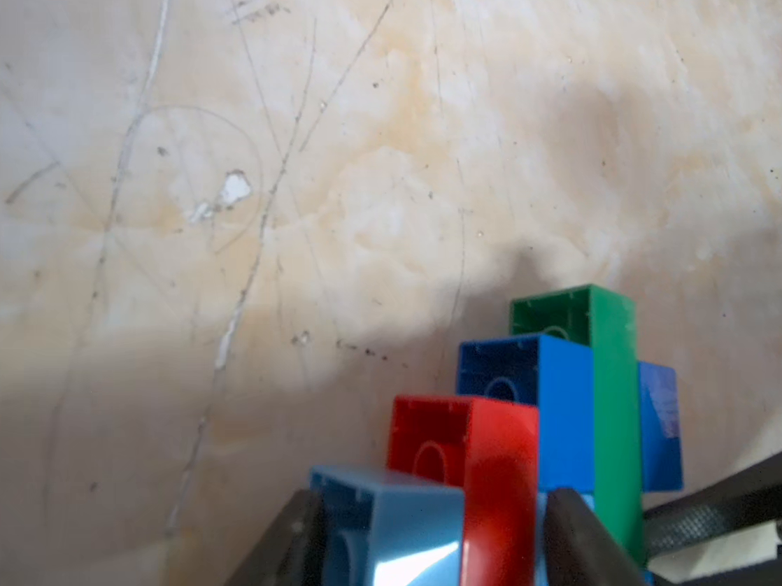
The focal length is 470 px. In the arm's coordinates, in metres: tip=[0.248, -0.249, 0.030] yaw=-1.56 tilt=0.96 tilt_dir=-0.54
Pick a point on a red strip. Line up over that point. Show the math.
Red strip: pixel (488, 488)
Spot straight below the gripper: (433, 514)
Error right in the picture ≈ 0.004 m
Error up in the picture ≈ 0.006 m
Picture right, in the arm's axes = (cos(yaw), sin(yaw)) = (cos(-1.56), sin(-1.56)) = (0.011, -1.000)
Picture up, in the arm's axes = (-sin(yaw), cos(yaw)) = (1.000, 0.011)
Move = error right * picture right + error up * picture up = 0.004 * (0.011, -1.000) + 0.006 * (1.000, 0.011) = (0.006, -0.004) m
New position = tip + move = (0.248, -0.249) + (0.006, -0.004) = (0.254, -0.253) m
Length of the move = sqrt(0.006^2 + (-0.004)^2) = 0.007 m
Lined up to begin with (within 0.02 m)? 0.007 < 0.02, so yes
